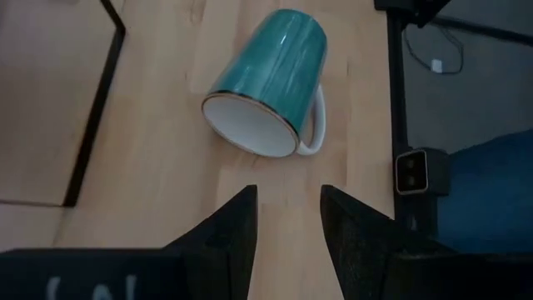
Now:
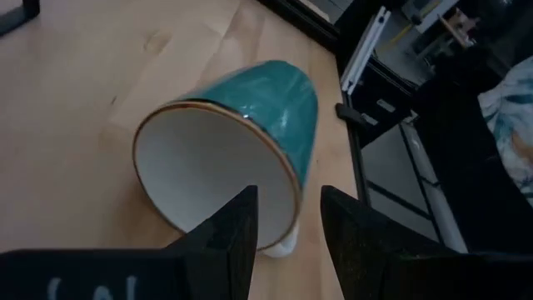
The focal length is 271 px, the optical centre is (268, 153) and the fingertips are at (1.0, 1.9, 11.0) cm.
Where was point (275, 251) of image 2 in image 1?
[304, 152]
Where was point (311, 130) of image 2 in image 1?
[310, 83]
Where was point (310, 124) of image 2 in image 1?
[310, 79]
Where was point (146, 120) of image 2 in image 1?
[204, 102]
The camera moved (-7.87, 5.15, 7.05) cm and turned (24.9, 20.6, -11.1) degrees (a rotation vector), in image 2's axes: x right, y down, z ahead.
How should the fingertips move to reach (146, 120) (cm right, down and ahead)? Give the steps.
Same point in image 1: (204, 102)
Lens distortion: small
Without the rotation = (204, 102) rotated by (-24.9, -20.6, 11.1) degrees = (86, 199)
Shift in y = 199 - 120 = 79 px
Pixels from centre = 199 - 153 = 46 px
Depth = (focal length × move down - pixels from centre × move ahead) / shift = (271 × 5.15 - 46 × 7.05) / 79 = (1395.65 - 324.3) / 79 = 1071.35 / 79 = 13.6 cm
Right of the camera = (x - centre x) × depth / focal length = (146 - 268) × 13.6 / 271 = -6.1 cm
Down from the camera = (y - centre y) × depth / focal length = (120 - 153) × 13.6 / 271 = -1.7 cm
Offset = (right, down, depth) - fingertips = (-6.1, -1.7, 13.6) - (1.0, 1.9, 11.0) = (-7.1, -3.6, 2.6) cm
Between the fingers? no
